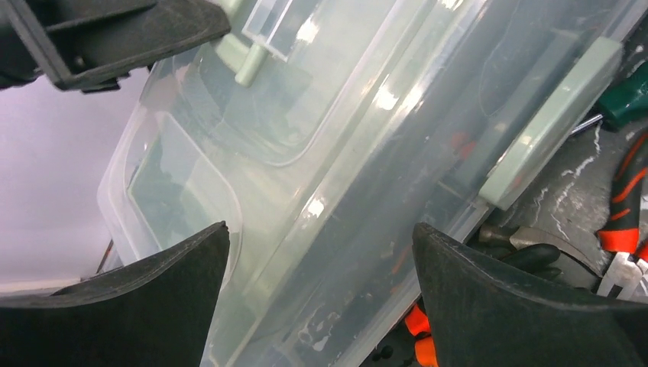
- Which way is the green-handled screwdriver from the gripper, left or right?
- right
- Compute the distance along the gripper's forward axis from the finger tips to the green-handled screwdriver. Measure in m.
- 0.103 m
